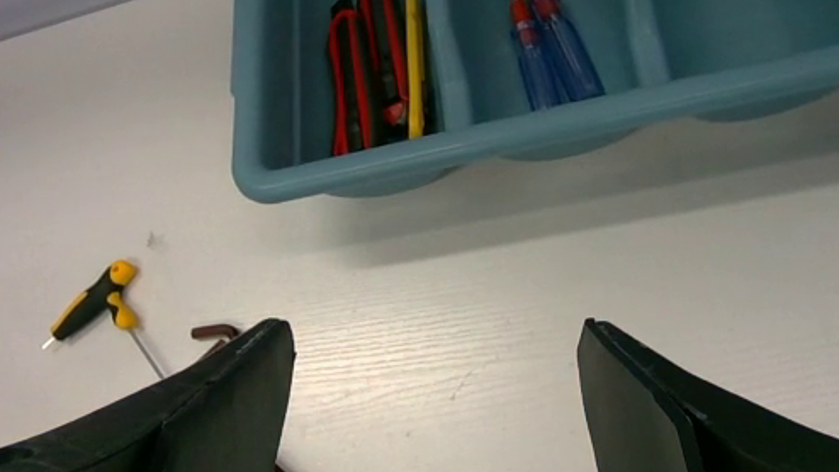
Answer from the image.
<question>Measured only along the gripper's pointing direction, how far away from the fingertips is the blue screwdriver located at <576, 70>? (Unit: cm)</question>
<answer>About 29.6cm</answer>
<question>Measured only along the gripper's pointing direction, how far away from the fingertips is the yellow-black T-handle located at <104, 296>? (Unit: cm)</question>
<answer>About 21.7cm</answer>
<question>So is the yellow-black T-handle located at <104, 296> left of the fingers, or right of them?</question>
<answer>Left</answer>
<question>Estimate the left/right move needed to align the gripper with the blue screwdriver located at <576, 70>. (Unit: cm)</question>
<answer>9.4cm right</answer>
